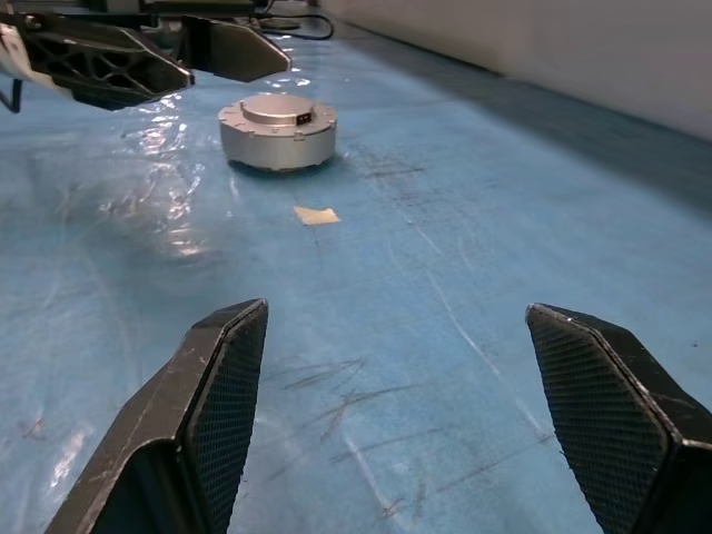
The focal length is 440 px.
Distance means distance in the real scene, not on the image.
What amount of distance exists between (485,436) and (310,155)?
246mm

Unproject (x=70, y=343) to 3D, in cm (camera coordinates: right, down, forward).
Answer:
(-12.8, 3.4, 20.0)

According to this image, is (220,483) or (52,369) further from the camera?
(52,369)

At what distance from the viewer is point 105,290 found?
230mm

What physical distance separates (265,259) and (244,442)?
7.09 inches

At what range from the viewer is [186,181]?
0.34 metres

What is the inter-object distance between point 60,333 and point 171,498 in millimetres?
181

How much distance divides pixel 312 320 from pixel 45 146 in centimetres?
32.5

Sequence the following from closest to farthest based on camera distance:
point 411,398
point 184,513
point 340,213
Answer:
point 184,513 < point 411,398 < point 340,213

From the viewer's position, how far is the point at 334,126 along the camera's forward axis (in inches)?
13.88

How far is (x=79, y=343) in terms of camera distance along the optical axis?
0.20m

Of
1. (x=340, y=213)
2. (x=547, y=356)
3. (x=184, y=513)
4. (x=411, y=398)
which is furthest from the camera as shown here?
(x=340, y=213)

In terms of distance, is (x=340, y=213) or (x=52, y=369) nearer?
(x=52, y=369)

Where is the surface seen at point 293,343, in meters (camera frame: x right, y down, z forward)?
(-0.026, 0.034, 0.204)

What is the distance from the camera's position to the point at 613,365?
2.85 inches

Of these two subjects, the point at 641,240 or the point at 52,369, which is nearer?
the point at 52,369

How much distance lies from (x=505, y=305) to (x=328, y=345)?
0.10 metres

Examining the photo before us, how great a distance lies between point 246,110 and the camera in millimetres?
334

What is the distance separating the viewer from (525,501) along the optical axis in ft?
0.50

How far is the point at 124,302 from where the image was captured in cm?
22.4

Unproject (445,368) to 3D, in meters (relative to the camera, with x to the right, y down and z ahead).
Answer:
(0.044, 0.045, 0.199)

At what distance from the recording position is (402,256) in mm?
270

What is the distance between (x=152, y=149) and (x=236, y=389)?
365 mm
